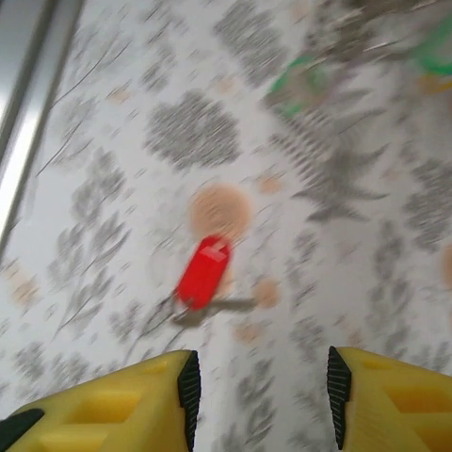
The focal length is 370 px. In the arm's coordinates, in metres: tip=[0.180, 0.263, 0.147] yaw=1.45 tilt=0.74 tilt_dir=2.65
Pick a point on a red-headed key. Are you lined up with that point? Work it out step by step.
Red-headed key: at (202, 271)
Spot straight below the gripper: (189, 339)
Gap right in the picture ~ 0.006 m
Gap up in the picture ~ 0.039 m
Picture right, in the arm's axes = (cos(yaw), sin(yaw)) = (cos(1.45), sin(1.45)) = (0.121, 0.993)
Picture up, in the arm's axes = (-sin(yaw), cos(yaw)) = (-0.993, 0.121)
Move = gap right * picture right + gap up * picture up = 0.006 * (0.121, 0.993) + 0.039 * (-0.993, 0.121) = (-0.038, 0.011) m
New position = tip + move = (0.180, 0.263) + (-0.038, 0.011) = (0.142, 0.274) m
Length of the move = sqrt((-0.038)**2 + 0.011**2) = 0.040 m
Lined up (within 0.02 m)? 0.040 >= 0.02, so no
